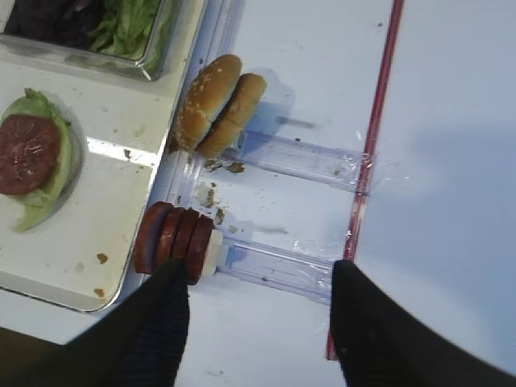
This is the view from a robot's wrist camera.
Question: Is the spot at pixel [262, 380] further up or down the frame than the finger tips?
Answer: down

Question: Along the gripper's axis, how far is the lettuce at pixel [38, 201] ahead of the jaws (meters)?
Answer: 0.230 m

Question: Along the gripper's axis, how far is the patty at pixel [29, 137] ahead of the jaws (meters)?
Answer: 0.261 m

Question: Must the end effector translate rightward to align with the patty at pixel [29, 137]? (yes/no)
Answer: no

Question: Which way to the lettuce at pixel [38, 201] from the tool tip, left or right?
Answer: left

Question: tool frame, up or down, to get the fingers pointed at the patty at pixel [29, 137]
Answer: down

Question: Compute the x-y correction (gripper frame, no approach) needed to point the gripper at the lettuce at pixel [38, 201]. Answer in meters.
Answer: left 0.203 m, then down 0.084 m

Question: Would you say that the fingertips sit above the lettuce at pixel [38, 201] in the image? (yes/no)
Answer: no

